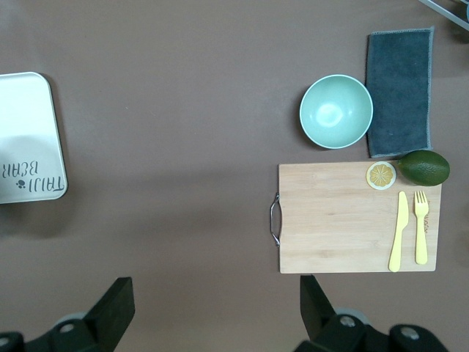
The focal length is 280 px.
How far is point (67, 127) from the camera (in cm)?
59.1
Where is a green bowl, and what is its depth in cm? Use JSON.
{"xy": [335, 108], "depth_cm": 55.5}
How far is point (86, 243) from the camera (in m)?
0.629
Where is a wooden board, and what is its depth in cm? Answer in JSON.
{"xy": [338, 220], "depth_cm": 59.0}
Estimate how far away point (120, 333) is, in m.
0.132
